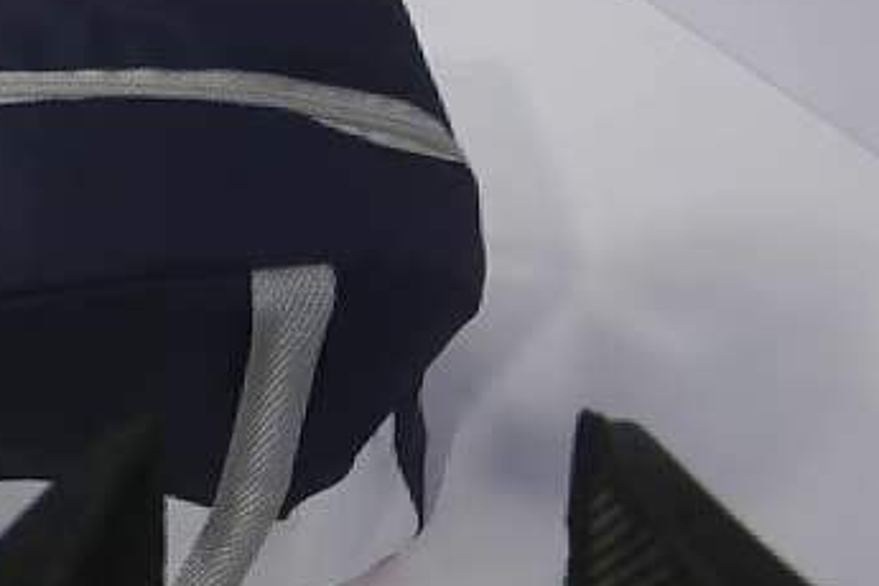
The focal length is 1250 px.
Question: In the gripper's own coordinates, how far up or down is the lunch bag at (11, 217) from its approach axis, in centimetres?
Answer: 3.6cm down

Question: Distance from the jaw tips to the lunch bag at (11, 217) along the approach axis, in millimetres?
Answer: about 156mm

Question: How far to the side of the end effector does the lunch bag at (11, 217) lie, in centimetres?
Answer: 7.5cm to the left

